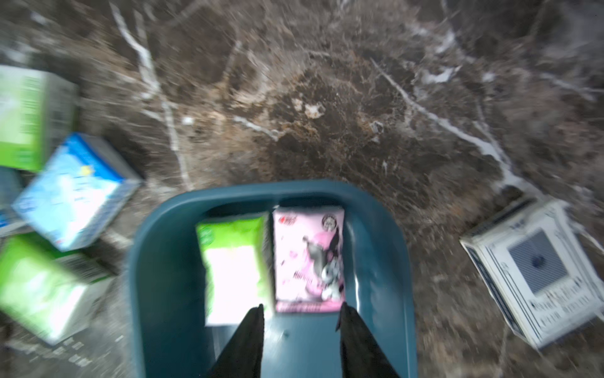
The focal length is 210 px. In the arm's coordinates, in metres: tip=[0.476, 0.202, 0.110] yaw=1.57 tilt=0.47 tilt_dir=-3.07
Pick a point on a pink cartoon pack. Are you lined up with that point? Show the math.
Pink cartoon pack: at (308, 258)
Where the gripper would land: (303, 270)
Gap right in the picture ≈ 0.004 m
Gap up in the picture ≈ 0.008 m
Picture right, in the arm's axes = (cos(yaw), sin(yaw)) = (cos(1.57), sin(1.57)) = (0.001, 1.000)
Picture up, in the arm's axes = (-sin(yaw), cos(yaw)) = (-1.000, 0.001)
Move = gap right · picture right + gap up · picture up = 0.004 · (0.001, 1.000) + 0.008 · (-1.000, 0.001) = (-0.008, 0.004) m
Target = tip + move = (0.476, 0.202) + (-0.008, 0.004) = (0.468, 0.206) m
Distance to move = √((-0.008)² + 0.004²) = 0.009 m
Lined up (within 0.02 m)? 0.009 < 0.02, so yes
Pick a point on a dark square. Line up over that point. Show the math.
Dark square: at (536, 271)
Where the gripper would land: (303, 270)
Gap right in the picture ≈ 0.176 m
Gap up in the picture ≈ -0.001 m
Picture right, in the arm's axes = (cos(yaw), sin(yaw)) = (cos(1.57), sin(1.57)) = (0.001, 1.000)
Picture up, in the arm's axes = (-sin(yaw), cos(yaw)) = (-1.000, 0.001)
Move = gap right · picture right + gap up · picture up = 0.176 · (0.001, 1.000) + (-0.001) · (-1.000, 0.001) = (0.001, 0.176) m
Target = tip + move = (0.476, 0.202) + (0.001, 0.176) = (0.477, 0.378) m
Distance to move = √(0.001² + 0.176²) = 0.176 m
Lined up to begin with (within 0.02 m)? 0.176 ≥ 0.02, so no
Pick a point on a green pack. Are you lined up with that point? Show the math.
Green pack: at (234, 265)
Where the gripper would land: (303, 270)
Gap right in the picture ≈ -0.049 m
Gap up in the picture ≈ 0.002 m
Picture right, in the arm's axes = (cos(yaw), sin(yaw)) = (cos(1.57), sin(1.57)) = (0.001, 1.000)
Picture up, in the arm's axes = (-sin(yaw), cos(yaw)) = (-1.000, 0.001)
Move = gap right · picture right + gap up · picture up = -0.049 · (0.001, 1.000) + 0.002 · (-1.000, 0.001) = (-0.002, -0.049) m
Target = tip + move = (0.476, 0.202) + (-0.002, -0.049) = (0.474, 0.153) m
Distance to move = √((-0.002)² + (-0.049)²) = 0.049 m
Lined up (within 0.02 m)? 0.049 ≥ 0.02, so no
